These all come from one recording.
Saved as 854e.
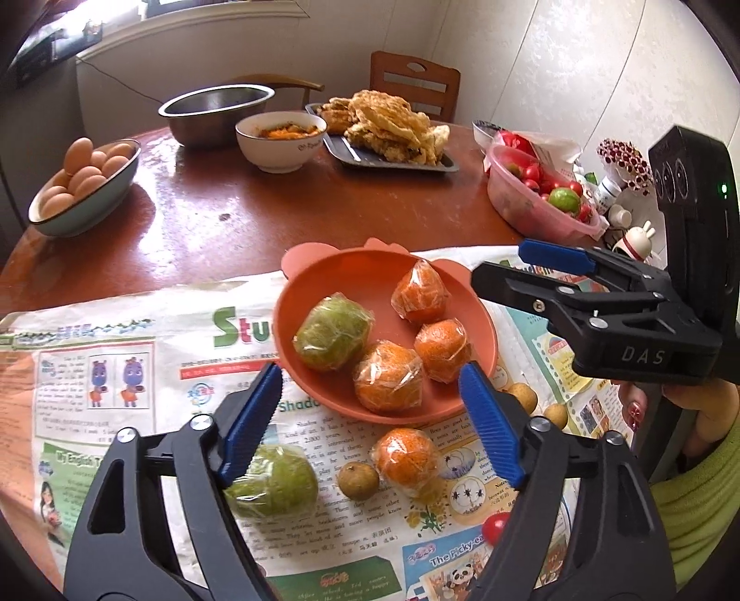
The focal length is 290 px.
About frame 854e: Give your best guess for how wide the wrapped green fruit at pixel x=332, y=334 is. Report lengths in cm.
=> About 3.9 centimetres across.
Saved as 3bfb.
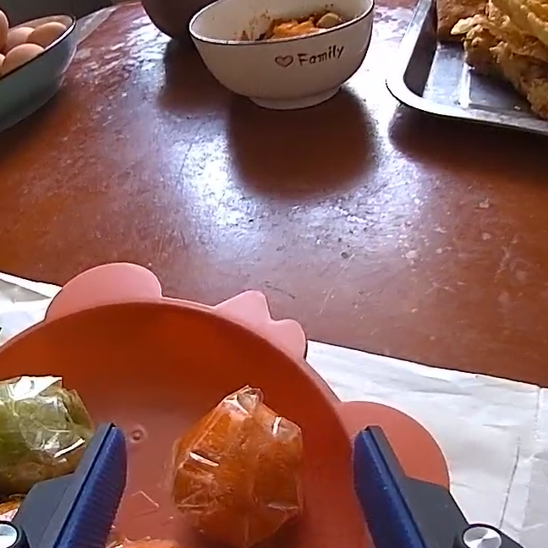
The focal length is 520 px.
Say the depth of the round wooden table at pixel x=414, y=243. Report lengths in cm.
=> The round wooden table at pixel x=414, y=243 sits about 21.7 centimetres away.
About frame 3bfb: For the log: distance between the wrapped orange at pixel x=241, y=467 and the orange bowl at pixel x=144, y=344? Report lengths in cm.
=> approx 7.6 centimetres
